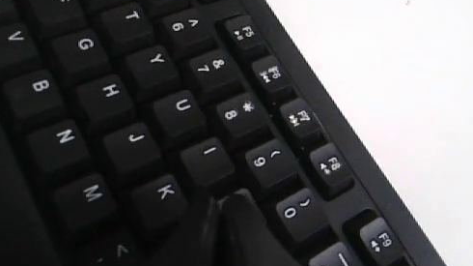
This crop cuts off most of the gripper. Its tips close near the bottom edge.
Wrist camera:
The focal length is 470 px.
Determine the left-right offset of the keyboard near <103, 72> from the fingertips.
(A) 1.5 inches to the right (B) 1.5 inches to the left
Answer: (B) 1.5 inches to the left
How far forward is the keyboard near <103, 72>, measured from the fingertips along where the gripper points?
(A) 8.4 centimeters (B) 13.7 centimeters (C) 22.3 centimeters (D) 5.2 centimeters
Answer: (D) 5.2 centimeters
